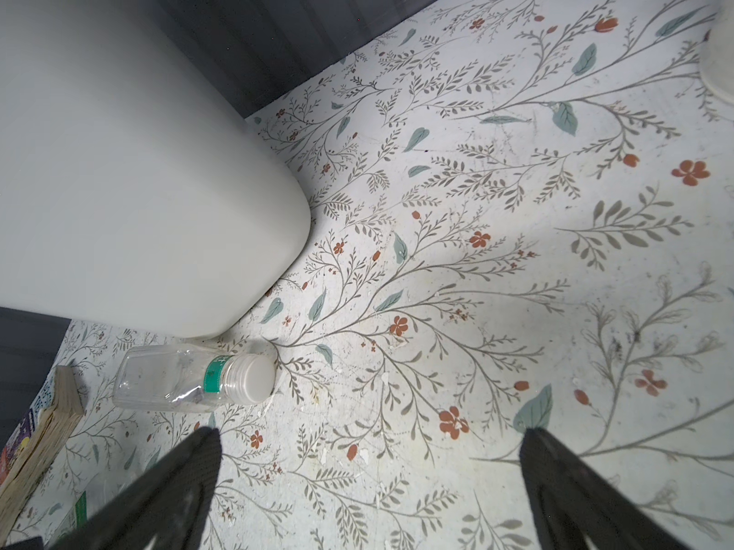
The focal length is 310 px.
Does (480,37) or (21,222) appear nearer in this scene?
(21,222)

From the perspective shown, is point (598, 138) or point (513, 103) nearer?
point (598, 138)

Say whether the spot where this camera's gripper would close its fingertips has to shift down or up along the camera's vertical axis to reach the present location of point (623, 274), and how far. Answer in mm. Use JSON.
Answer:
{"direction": "up", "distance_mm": 49}

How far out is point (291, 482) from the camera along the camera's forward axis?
0.815ft

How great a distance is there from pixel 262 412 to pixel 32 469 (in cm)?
40.7

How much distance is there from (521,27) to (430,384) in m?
0.327

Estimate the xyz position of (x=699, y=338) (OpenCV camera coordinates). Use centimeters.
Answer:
(17.3, 3.1, 15.8)

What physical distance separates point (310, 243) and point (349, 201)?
0.059 metres

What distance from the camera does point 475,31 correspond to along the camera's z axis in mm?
326

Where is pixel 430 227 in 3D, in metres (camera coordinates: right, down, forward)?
(0.055, -0.039, 0.267)

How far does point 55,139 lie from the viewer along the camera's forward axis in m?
0.167

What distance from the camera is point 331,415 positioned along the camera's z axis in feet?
0.825

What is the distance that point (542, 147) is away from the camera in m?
0.240

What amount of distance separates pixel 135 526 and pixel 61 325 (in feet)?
2.741

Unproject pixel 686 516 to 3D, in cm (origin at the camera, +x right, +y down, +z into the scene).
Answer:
(14.6, 10.3, 14.0)

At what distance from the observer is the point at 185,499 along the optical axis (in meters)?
0.080

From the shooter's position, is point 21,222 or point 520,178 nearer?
point 21,222

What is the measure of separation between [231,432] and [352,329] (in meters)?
0.153

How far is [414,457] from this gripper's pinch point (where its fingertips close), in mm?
135

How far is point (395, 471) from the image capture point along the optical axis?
0.695 feet

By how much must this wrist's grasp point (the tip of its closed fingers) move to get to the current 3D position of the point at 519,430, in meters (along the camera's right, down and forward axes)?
(0.090, 0.038, 0.089)

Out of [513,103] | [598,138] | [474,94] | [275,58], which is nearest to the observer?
[598,138]

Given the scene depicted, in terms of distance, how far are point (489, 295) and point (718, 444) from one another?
0.125 m

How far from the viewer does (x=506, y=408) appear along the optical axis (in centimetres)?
19.1

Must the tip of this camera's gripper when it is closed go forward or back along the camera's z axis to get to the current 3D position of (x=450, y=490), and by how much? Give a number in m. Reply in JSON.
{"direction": "forward", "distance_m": 0.096}

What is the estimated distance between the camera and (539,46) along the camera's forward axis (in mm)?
276

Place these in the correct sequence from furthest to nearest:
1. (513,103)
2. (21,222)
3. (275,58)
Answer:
1. (275,58)
2. (513,103)
3. (21,222)
